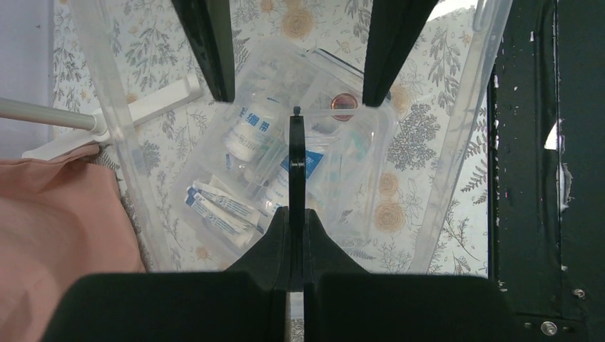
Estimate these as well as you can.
Q1. For this image, is the spot at pixel (480, 161) less than 8 inches away from the camera? True or false?
A1. False.

Q2. For this image, is the spot at pixel (17, 98) less than 40 inches away from the camera? True or false?
A2. True.

Q3. For this image, is the spot at pixel (212, 66) less than 3 inches away from the camera? True or false?
A3. False.

Q4. For this image, is the spot at pixel (519, 26) less than 8.6 inches away from the camera? True or false?
A4. False.

Q5. For this image, is the spot at pixel (568, 147) less than 7 inches away from the camera? True or false?
A5. False.

